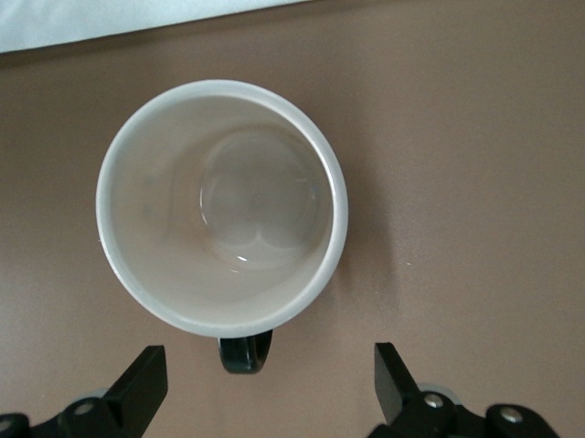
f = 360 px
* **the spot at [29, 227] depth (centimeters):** 22.9
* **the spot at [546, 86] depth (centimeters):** 19.3
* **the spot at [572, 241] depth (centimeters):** 20.0
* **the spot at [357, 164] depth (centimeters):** 20.7
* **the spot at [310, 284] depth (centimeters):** 13.1
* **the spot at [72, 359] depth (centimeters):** 23.6
